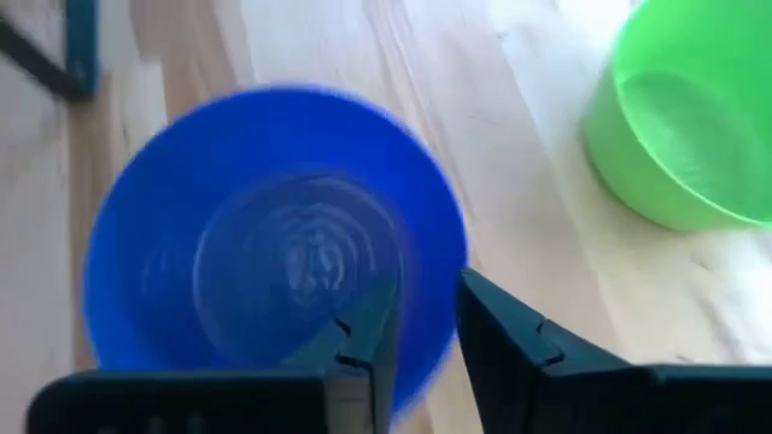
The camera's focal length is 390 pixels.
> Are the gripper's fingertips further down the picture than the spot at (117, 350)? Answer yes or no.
No.
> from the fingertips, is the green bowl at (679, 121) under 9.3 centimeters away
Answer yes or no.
No.
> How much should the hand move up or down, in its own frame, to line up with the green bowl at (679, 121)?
It's 3 centimeters up in the gripper's frame.
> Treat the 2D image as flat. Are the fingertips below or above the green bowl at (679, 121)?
In the 2D image, the fingertips are below the green bowl at (679, 121).
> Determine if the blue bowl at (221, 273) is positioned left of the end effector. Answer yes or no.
Yes.
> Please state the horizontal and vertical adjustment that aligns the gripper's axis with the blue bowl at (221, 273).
The gripper should go 8 centimeters left and 2 centimeters down.
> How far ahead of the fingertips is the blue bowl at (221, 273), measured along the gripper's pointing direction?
About 4 centimeters along the axis.
